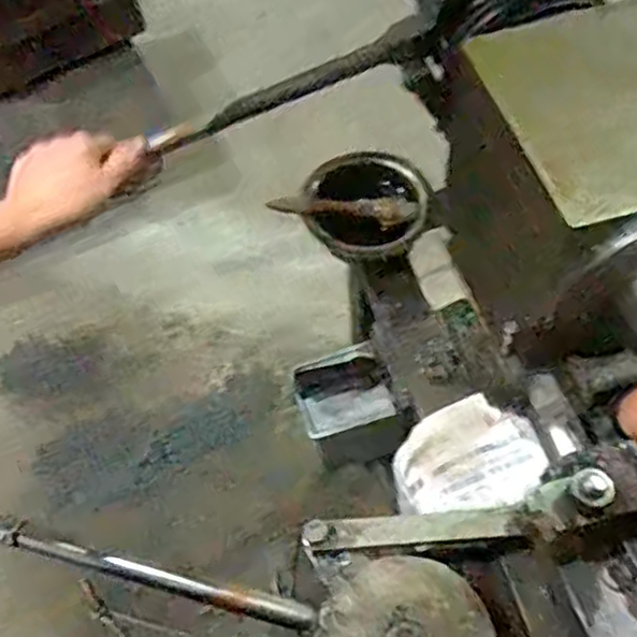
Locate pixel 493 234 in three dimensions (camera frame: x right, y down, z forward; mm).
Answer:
(170, -81, 711)

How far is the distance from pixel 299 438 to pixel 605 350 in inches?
36.70

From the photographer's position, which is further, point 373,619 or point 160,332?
point 160,332

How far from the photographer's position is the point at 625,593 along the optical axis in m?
0.398

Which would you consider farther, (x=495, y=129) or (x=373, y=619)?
(x=495, y=129)

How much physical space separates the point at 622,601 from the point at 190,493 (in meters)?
1.137

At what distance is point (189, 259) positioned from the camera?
5.571ft

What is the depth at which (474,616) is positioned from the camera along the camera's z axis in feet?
1.394

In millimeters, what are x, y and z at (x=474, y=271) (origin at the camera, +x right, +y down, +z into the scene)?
(154, -47, 727)

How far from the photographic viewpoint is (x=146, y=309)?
1.636 meters

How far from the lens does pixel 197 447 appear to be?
1.488 metres

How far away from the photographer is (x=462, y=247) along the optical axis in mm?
726

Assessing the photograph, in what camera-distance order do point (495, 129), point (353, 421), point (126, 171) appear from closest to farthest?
point (126, 171) → point (495, 129) → point (353, 421)

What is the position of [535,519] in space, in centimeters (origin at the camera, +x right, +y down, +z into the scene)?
(13.1, 12.1, 43.9)

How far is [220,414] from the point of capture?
4.946 ft

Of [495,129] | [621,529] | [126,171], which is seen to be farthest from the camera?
[495,129]

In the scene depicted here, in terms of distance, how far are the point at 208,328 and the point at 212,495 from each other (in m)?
0.378

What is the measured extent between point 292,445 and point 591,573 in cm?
103.4

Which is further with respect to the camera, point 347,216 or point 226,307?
point 226,307

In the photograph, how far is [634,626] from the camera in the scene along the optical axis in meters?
0.389

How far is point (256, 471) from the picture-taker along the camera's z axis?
4.690 ft

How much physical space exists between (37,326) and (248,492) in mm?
608

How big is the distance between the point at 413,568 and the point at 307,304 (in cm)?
116.5
